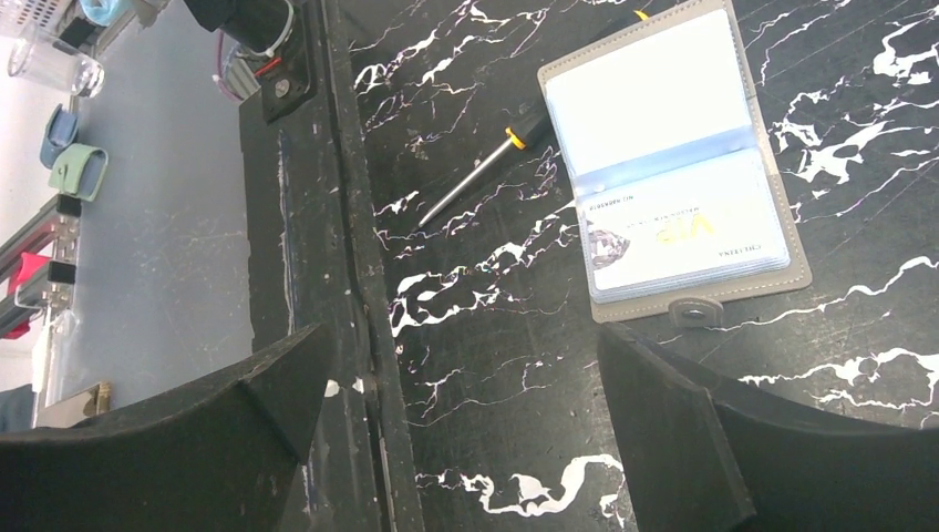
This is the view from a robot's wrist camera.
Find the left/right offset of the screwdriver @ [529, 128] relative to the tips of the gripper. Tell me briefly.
Close to 1.6 inches to the right.

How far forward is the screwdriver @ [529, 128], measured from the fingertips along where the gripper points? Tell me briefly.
Close to 7.0 inches.

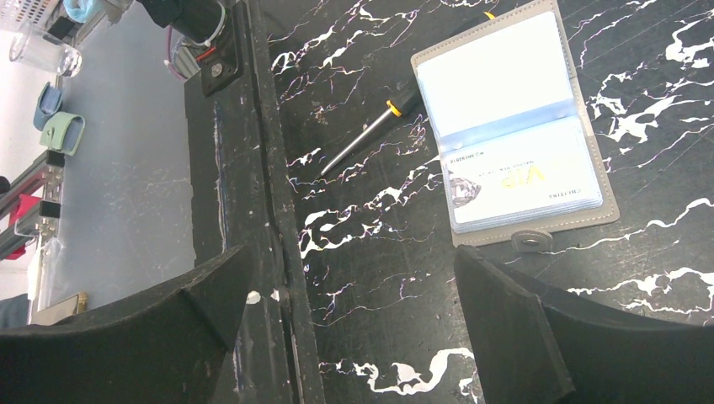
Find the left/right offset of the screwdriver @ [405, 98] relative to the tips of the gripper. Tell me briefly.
Close to 1.7 inches to the right.

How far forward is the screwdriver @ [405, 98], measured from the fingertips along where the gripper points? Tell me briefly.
Close to 7.0 inches.

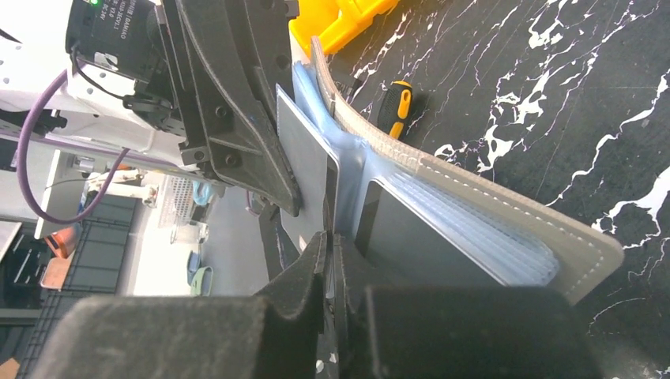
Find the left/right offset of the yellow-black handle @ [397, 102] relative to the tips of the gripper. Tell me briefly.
Close to 2.6 inches to the right.

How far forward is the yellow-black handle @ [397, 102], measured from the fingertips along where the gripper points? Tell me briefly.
Close to 8.0 inches.

